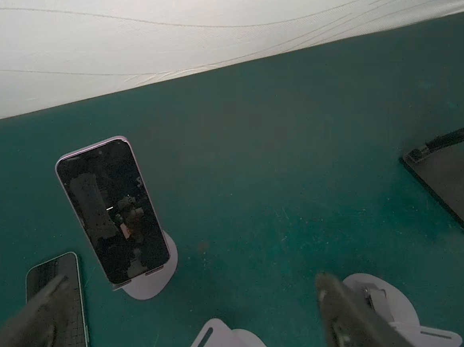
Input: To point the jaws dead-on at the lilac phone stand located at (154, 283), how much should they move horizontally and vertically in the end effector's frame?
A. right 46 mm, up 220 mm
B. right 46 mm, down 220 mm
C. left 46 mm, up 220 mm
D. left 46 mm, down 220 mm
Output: D
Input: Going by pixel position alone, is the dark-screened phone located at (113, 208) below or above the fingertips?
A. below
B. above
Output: B
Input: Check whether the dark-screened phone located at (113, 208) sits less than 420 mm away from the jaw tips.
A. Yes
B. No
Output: A
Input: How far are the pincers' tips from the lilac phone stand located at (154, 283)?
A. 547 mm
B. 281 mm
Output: B
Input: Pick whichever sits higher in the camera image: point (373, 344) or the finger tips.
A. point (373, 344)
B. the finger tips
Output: B
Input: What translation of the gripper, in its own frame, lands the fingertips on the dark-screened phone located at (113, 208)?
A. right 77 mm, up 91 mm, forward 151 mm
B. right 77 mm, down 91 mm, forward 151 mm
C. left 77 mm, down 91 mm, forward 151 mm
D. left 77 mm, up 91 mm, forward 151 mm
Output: C
